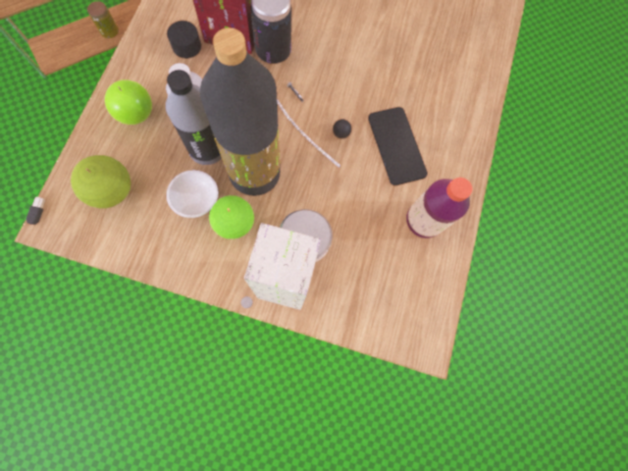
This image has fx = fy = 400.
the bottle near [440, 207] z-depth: 569mm.
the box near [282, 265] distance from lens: 440mm.
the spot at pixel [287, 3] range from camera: 639mm.
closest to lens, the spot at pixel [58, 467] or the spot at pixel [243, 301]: The spot at pixel [243, 301].
